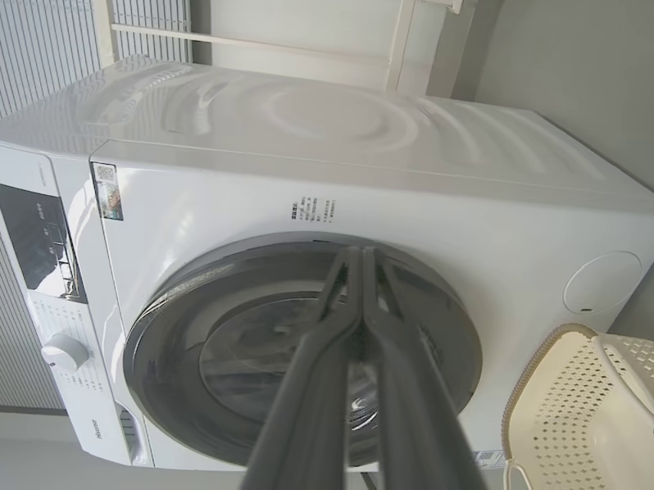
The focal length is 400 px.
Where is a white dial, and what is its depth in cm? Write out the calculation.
Pixel: (65, 353)
Endpoints: (50, 338), (77, 368)
Span in pixels = sqrt((77 - 50)^2 + (368 - 338)^2) = 40 px
Real span ≈ 5.3 cm
Distance = focal length * real span / span in pixels = 400 * 5.3 / 40 = 53.0 cm
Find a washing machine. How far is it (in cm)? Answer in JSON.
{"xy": [189, 181], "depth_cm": 40.1}
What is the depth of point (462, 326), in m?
0.47
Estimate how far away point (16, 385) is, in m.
1.80
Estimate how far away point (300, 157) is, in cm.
45.0
